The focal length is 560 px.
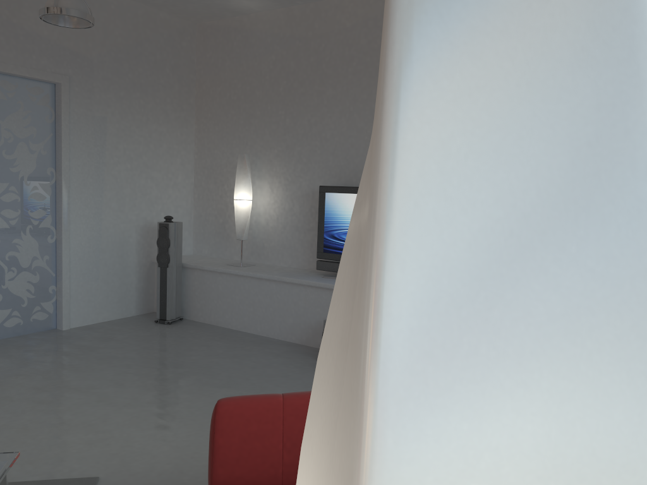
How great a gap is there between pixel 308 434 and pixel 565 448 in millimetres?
215

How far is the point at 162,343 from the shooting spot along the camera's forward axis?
5.39 meters

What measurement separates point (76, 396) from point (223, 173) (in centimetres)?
344

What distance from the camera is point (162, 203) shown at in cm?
667

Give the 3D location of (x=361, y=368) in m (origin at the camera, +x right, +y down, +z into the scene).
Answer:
(0.02, 0.06, 0.29)

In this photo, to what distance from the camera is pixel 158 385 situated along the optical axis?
4.24 metres

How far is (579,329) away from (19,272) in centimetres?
596

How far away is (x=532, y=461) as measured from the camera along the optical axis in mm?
283

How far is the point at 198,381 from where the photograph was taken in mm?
4358

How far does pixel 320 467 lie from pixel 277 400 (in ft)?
6.22

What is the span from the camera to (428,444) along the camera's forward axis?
28cm

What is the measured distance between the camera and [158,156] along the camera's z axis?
6562mm

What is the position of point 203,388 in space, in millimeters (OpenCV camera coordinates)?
(-905, 1099, 4211)

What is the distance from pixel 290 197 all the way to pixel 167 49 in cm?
231

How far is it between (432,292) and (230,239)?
21.6 feet

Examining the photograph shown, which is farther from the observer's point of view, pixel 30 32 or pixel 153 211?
pixel 153 211

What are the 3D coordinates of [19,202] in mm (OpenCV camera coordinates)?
(-2897, -383, 5347)

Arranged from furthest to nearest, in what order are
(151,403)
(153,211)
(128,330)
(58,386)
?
(153,211) → (128,330) → (58,386) → (151,403)

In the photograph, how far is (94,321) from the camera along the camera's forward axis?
603 cm

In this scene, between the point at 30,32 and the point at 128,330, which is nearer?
the point at 30,32

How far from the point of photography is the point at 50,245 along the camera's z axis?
18.5 feet

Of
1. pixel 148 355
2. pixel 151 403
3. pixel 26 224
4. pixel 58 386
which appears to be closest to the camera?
pixel 151 403

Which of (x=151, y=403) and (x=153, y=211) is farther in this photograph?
(x=153, y=211)
